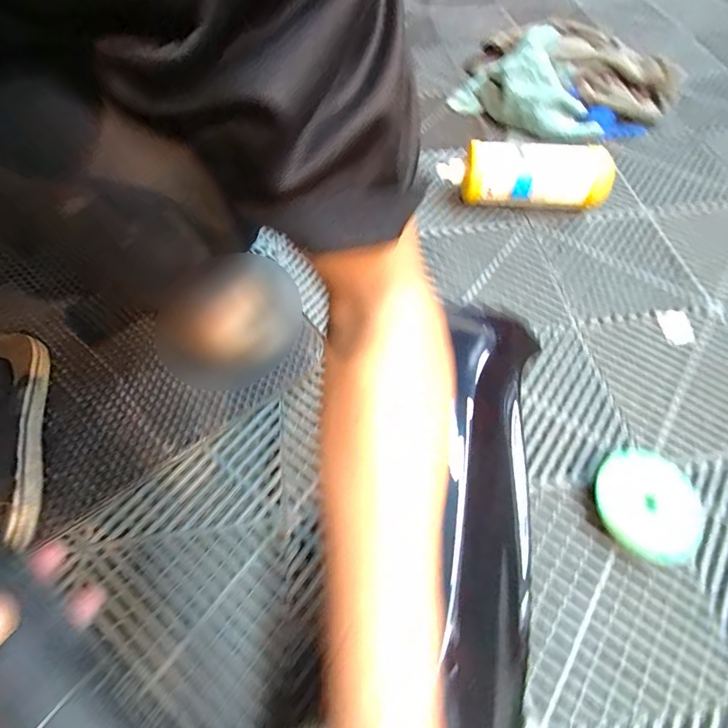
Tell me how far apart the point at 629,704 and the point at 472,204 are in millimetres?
620

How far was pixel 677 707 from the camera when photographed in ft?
1.120

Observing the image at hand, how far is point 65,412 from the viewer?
1.509 ft

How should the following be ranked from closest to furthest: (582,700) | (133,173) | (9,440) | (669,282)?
(133,173), (582,700), (9,440), (669,282)

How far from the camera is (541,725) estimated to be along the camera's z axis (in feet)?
1.093

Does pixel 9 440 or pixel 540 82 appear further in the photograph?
pixel 540 82

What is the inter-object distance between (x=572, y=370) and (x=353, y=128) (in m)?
0.453

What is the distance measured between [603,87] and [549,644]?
896 millimetres

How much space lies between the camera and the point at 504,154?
588mm

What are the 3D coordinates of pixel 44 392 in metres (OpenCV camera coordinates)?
(-0.371, 0.033, 0.464)

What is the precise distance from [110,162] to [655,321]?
2.045 feet

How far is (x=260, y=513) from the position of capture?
416 mm

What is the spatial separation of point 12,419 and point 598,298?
72.6cm

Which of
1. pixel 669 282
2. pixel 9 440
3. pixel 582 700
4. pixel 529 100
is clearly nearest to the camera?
pixel 582 700

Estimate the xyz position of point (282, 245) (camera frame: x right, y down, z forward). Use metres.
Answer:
(-0.120, -0.174, 0.587)

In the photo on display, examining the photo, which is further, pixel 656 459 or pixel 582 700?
pixel 656 459

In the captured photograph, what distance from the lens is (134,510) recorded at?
419 millimetres

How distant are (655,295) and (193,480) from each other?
653 millimetres

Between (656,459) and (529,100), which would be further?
(529,100)

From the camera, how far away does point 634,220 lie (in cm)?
64.7

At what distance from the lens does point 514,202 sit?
2.054 ft

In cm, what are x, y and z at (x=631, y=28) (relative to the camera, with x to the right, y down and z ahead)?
(78.6, -98.5, 117.5)

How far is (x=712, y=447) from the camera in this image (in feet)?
1.496
